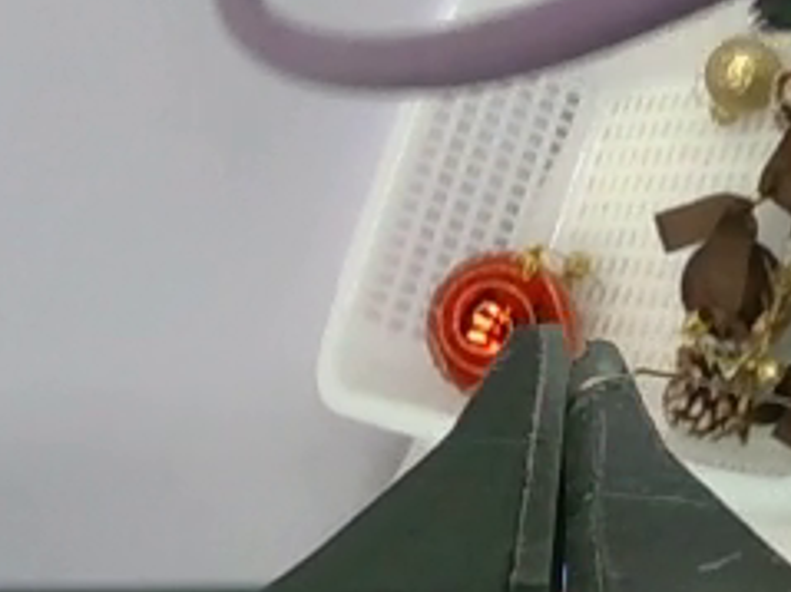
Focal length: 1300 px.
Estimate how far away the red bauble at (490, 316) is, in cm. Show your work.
True size ≈ 7.3 cm
Opposite edges: (429, 338), (567, 291)
Size in the image = √((567 − 429)² + (338 − 291)²) = 146 px
Distance from the camera = focal length × true size / size in the image = 1300 × 7.3 / 146 = 65.0 cm
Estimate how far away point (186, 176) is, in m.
0.665
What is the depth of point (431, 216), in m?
0.705
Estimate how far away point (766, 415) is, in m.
0.538
